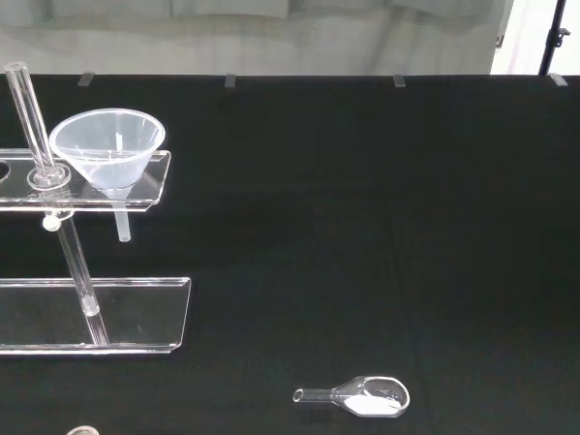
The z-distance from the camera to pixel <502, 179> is 0.827 m.
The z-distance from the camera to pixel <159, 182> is 0.528 m.
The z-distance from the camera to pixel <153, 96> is 0.986 m.
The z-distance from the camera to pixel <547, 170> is 0.845 m.
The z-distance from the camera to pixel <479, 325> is 0.631 m.
